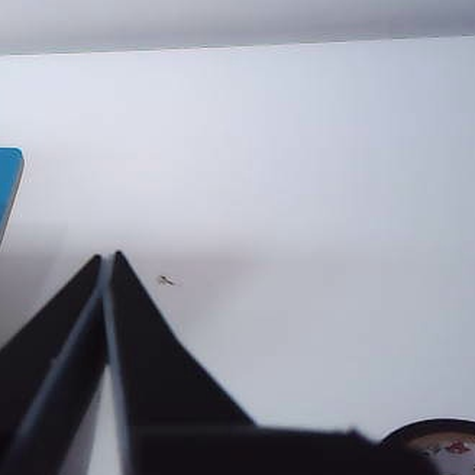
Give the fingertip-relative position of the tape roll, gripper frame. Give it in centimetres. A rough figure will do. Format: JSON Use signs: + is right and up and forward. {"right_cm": 11, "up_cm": -9, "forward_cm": 4}
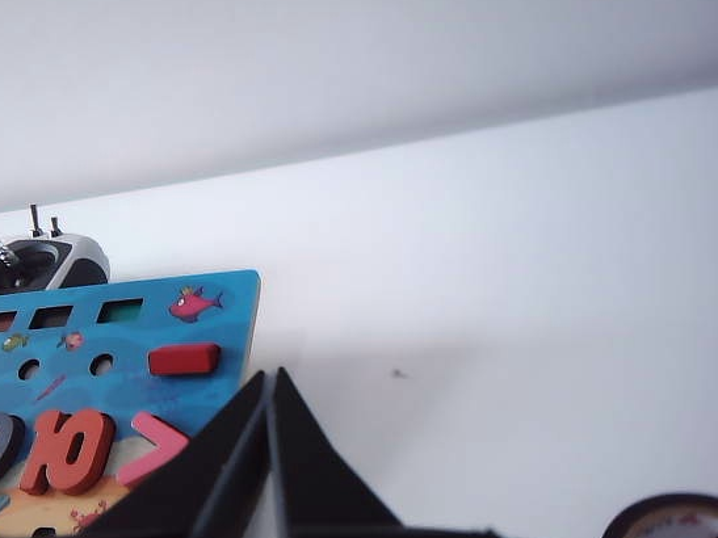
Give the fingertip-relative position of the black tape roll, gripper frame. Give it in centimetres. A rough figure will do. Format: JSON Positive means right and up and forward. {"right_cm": 13, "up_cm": -8, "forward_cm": 3}
